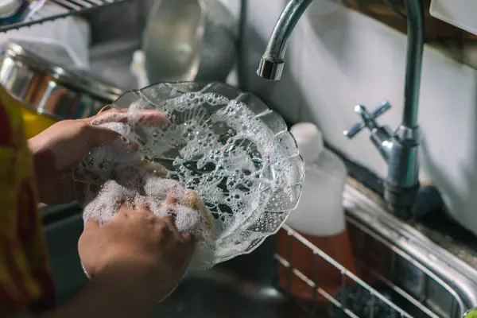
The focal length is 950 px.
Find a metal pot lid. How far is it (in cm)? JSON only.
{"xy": [60, 67], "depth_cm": 126.6}
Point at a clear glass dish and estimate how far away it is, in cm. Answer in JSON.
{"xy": [220, 158], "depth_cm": 106.8}
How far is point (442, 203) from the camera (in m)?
1.126
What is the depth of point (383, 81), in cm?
114.1
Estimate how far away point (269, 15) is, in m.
1.312
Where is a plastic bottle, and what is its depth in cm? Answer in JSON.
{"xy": [316, 219], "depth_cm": 113.8}
